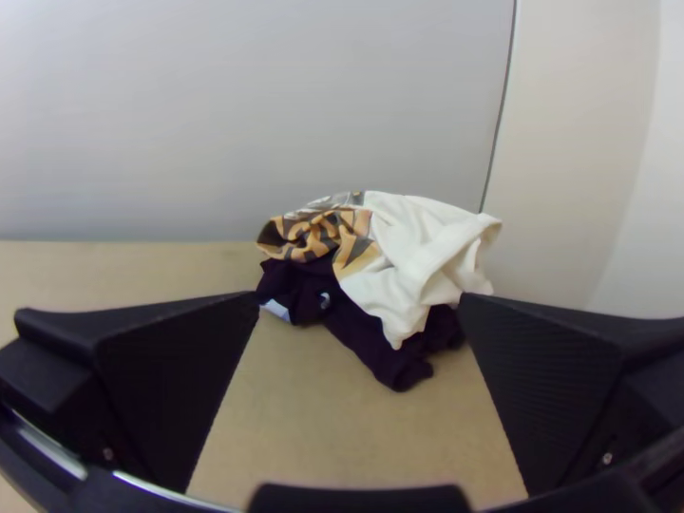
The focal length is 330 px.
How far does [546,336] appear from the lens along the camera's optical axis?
0.198 ft

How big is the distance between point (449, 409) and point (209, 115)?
1.871 feet

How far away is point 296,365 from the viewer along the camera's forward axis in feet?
1.173

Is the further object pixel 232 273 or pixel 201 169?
pixel 201 169

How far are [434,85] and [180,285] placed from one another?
597mm

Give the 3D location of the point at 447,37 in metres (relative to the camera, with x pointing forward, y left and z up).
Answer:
(0.529, -0.213, 0.442)

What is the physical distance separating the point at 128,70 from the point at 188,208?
28.9 cm

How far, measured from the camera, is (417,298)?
0.936 feet

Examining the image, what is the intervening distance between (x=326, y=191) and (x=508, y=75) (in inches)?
20.15

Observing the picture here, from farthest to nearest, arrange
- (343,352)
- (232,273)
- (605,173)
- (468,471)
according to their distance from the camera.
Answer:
(605,173), (232,273), (343,352), (468,471)

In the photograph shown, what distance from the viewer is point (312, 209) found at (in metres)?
0.383

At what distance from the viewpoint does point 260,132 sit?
0.543 m

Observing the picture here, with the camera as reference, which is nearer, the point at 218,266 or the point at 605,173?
the point at 218,266

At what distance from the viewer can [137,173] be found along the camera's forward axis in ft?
1.671

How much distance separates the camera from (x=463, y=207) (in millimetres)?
758

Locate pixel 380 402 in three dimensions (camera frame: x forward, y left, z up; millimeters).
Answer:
(321, -38, -156)

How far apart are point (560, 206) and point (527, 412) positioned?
1060 millimetres

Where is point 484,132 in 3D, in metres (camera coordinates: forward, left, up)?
(0.666, -0.332, 0.283)

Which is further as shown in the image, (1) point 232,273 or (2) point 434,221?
(1) point 232,273

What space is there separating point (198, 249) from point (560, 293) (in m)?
1.325

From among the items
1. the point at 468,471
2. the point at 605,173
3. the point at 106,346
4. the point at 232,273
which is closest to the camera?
the point at 106,346

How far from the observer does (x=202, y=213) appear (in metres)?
0.586

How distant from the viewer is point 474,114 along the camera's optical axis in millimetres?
636
